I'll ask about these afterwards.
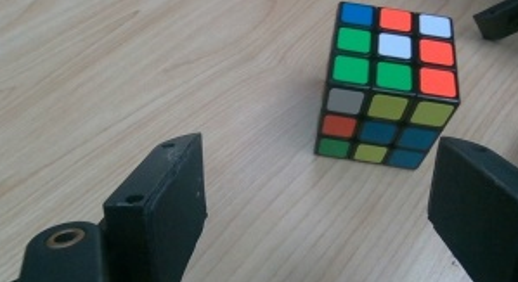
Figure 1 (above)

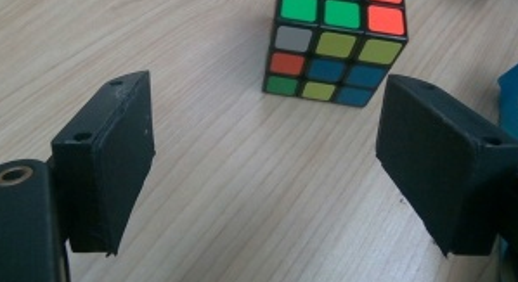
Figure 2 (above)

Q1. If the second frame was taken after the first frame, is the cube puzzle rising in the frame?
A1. yes

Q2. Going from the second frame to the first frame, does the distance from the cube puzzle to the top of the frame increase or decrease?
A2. increase

